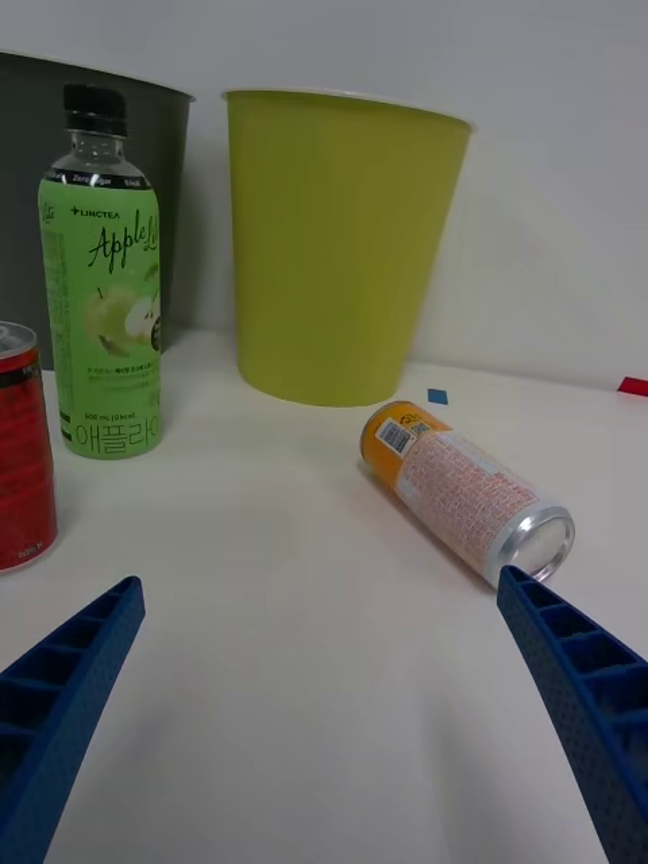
The small container at column 482, row 510 is approximately 51 mm in width.
The green plastic bottle at column 100, row 232 is roughly 60 mm across.
In this image, the depth of the short red can at column 27, row 508 is roughly 233 mm.
At its longest, the small container at column 482, row 510 measures roughly 138 mm.
The object referred to as the green plastic bottle at column 100, row 232 is roughly 203 mm long.
